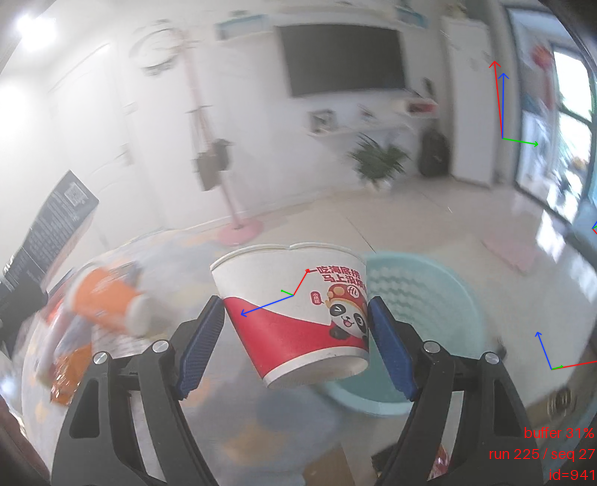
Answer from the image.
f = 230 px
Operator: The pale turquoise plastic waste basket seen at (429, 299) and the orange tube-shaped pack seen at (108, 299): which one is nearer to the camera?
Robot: The orange tube-shaped pack
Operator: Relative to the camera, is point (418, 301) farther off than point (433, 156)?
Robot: No
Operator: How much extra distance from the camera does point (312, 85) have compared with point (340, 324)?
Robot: 1.31m
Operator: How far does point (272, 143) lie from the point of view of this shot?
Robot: 1.66m
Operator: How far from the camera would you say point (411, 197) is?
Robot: 1.74m
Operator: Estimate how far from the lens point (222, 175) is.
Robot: 1.48m
